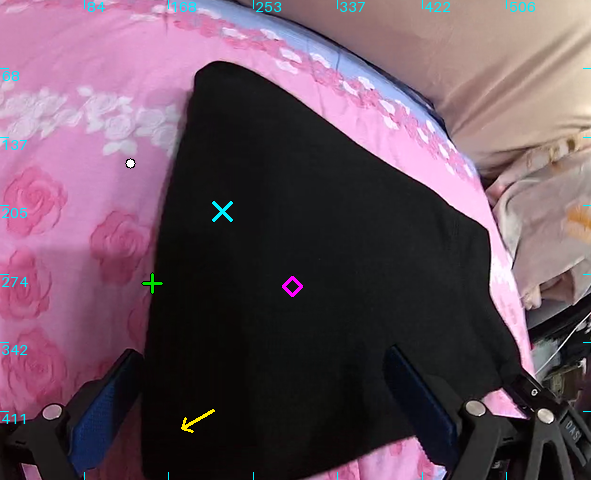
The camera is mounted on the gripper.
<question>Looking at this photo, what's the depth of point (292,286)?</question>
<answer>Point (292,286) appears at a camera distance of 141 millimetres.</answer>
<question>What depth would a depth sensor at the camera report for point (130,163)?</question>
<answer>From where the picture was taken, point (130,163) is about 134 millimetres away.</answer>
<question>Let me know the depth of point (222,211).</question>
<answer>The camera depth at point (222,211) is 142 millimetres.</answer>
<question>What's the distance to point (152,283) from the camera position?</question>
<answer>From the viewpoint of this photo, point (152,283) is 113 millimetres away.</answer>
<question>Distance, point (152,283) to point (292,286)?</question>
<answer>From point (152,283) to point (292,286) it is 66 millimetres.</answer>
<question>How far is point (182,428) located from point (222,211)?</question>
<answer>Measured in 3D, the distance from point (182,428) to point (222,211) is 102 millimetres.</answer>
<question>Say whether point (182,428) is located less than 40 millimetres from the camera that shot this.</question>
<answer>no</answer>
